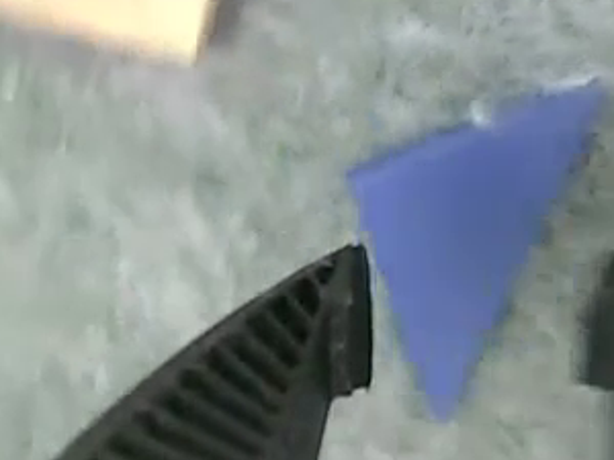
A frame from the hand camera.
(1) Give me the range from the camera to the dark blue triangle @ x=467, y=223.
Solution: 0.159 m
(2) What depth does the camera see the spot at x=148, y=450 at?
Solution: 0.094 m
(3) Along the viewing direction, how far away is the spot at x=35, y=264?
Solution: 0.171 m
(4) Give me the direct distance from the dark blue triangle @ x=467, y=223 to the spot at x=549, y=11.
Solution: 0.040 m
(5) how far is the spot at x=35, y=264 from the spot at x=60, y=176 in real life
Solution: 0.016 m
